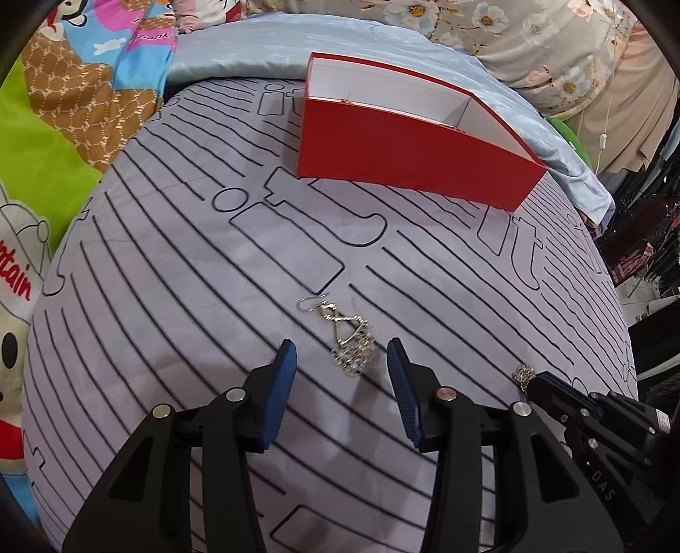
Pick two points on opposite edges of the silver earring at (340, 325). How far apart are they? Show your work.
Real span ~ 4.4 cm
Endpoints: (319, 295), (366, 362)
Span in pixels = sqrt((366 - 319)**2 + (362 - 295)**2) = 82 px
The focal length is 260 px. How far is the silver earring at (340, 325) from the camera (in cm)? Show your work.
Depth = focal length * real span / span in pixels = 260 * 4.4 / 82 = 14.0 cm
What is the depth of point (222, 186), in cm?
16.9
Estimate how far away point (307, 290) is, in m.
0.144
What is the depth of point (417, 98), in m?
0.281
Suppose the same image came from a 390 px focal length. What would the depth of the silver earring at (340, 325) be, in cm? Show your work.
Depth = focal length * real span / span in pixels = 390 * 4.4 / 82 = 20.9 cm
